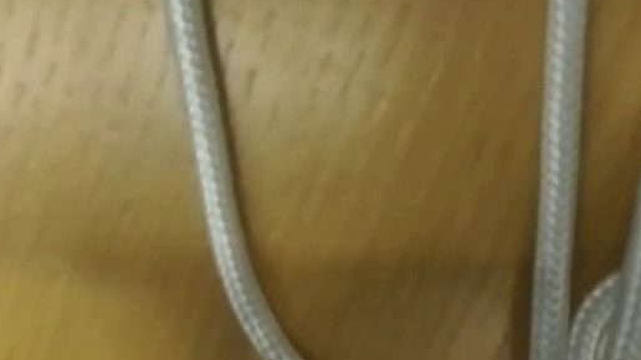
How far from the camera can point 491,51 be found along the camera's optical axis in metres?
0.15

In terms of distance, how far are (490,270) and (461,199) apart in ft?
0.05

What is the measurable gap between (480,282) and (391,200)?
0.87 inches

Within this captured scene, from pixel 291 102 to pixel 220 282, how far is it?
0.117ft

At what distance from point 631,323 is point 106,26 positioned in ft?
0.34

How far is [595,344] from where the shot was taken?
0.16 m

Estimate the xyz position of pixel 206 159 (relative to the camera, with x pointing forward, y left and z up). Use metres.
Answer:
(0.158, 0.019, 0.003)

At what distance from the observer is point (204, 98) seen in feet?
0.51

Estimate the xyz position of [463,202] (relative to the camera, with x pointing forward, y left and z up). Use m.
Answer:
(0.159, -0.025, -0.004)

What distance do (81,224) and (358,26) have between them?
60 millimetres

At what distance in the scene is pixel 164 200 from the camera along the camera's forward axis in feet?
0.53

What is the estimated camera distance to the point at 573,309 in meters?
0.16

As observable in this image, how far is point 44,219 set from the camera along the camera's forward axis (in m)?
0.17

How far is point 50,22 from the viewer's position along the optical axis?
15.6 cm

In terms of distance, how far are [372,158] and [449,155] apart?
0.01 m

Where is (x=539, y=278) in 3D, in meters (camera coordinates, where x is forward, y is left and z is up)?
(0.160, -0.039, -0.018)

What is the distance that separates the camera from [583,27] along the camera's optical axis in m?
0.15

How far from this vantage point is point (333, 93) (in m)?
0.16
